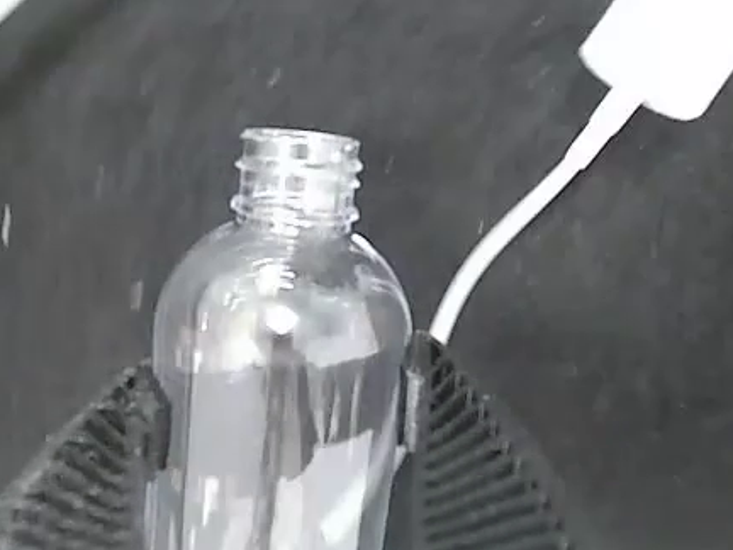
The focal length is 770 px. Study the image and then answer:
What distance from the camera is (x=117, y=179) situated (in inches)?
5.77

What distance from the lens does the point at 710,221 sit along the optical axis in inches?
6.28

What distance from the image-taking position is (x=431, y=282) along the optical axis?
0.517 feet

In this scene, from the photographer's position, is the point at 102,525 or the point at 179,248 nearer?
the point at 102,525

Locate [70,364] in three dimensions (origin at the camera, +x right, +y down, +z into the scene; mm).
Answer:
(-61, 19, 156)

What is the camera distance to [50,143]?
14.3 centimetres

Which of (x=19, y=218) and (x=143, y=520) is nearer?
(x=143, y=520)

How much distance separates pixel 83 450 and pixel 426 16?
0.318 feet

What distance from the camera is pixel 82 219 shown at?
0.485ft

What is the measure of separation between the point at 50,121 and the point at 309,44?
5.1 centimetres

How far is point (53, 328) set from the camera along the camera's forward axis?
153mm

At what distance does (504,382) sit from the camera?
0.542ft

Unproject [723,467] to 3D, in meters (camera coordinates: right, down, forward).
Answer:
(0.077, 0.042, 0.174)

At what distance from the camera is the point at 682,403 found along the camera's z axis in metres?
0.17

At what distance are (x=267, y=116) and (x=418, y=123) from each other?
0.095 ft

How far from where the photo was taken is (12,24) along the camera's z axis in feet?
0.45

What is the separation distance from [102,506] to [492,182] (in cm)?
9.5

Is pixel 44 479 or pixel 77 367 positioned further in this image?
pixel 77 367

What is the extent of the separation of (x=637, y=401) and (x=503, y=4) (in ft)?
0.28

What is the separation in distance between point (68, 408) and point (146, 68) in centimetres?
7.2

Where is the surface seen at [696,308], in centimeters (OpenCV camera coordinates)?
(6.7, 0.7, 16.4)
